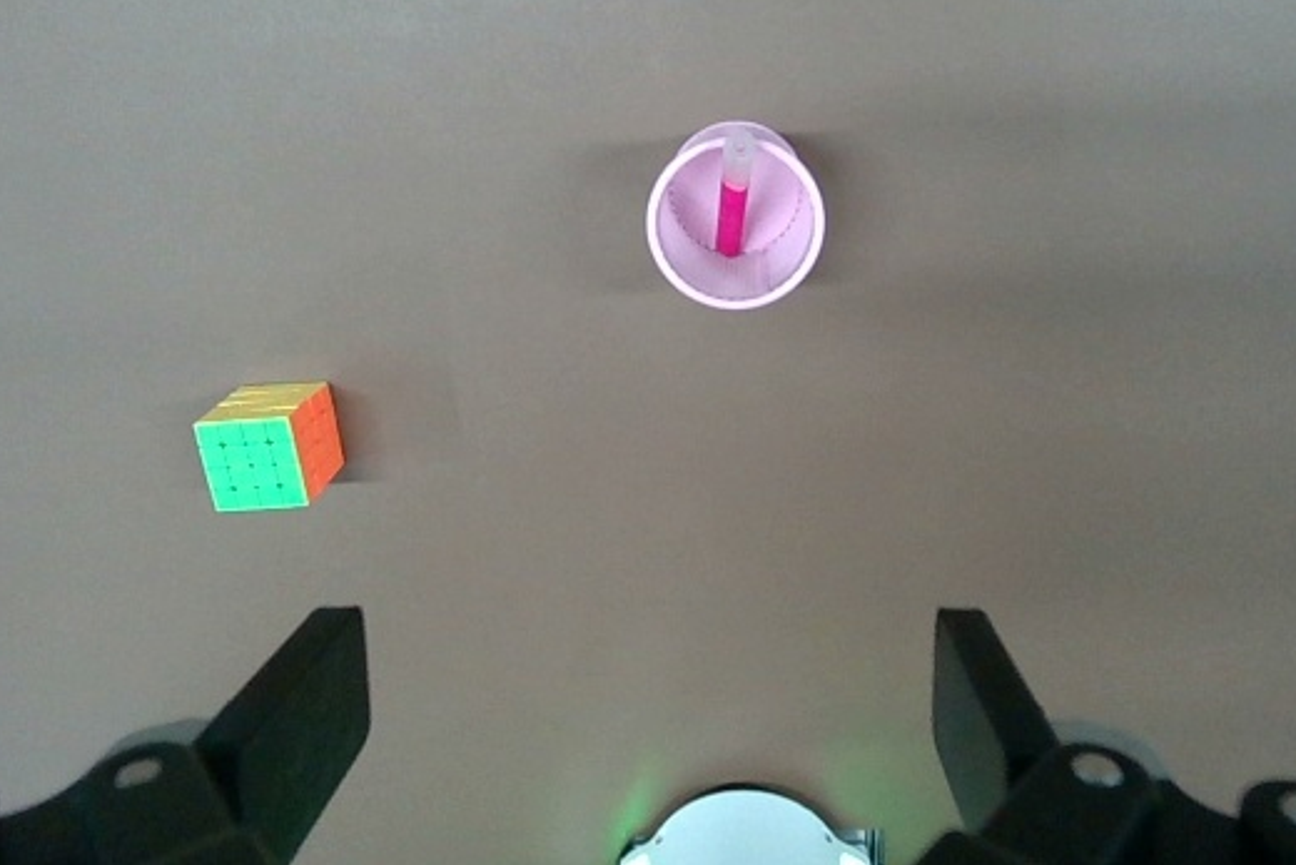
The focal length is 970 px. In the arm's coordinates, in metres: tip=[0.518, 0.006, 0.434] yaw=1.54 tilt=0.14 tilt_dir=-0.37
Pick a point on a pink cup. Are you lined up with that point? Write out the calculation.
Pink cup: pixel (736, 223)
Going straight down, the gripper lands at: (728, 249)
Error right in the picture ≈ 0.005 m
Error up in the picture ≈ 0.020 m
Picture right, in the arm's axes = (cos(yaw), sin(yaw)) = (cos(1.54), sin(1.54)) = (0.031, 1.000)
Picture up, in the arm's axes = (-sin(yaw), cos(yaw)) = (-1.000, 0.031)
Move = error right * picture right + error up * picture up = 0.005 * (0.031, 1.000) + 0.020 * (-1.000, 0.031) = (-0.020, 0.006) m
Target = tip + move = (0.518, 0.006) + (-0.020, 0.006) = (0.498, 0.012) m
Length of the move = sqrt((-0.020)^2 + 0.006^2) = 0.021 m
Lined up (within 0.02 m)? 0.021 >= 0.02, so no
